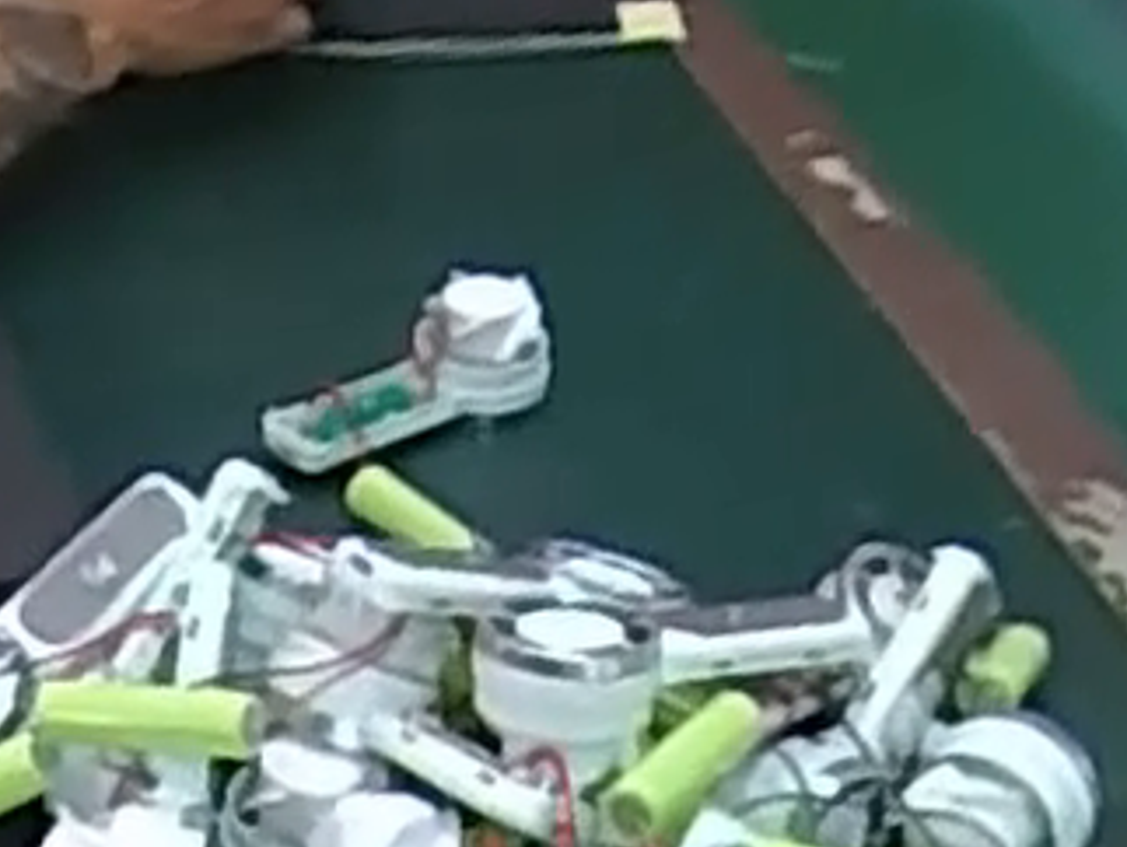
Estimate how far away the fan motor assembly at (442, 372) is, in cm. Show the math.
Opposite edges: (259, 420), (549, 330)
True size ≈ 8.9 cm
Size in the image = √((549 - 259)² + (420 - 330)²) = 304 px
Focal length ≈ 2460 px
Distance = focal length × true size / size in the image = 2460 × 8.9 / 304 = 72.0 cm
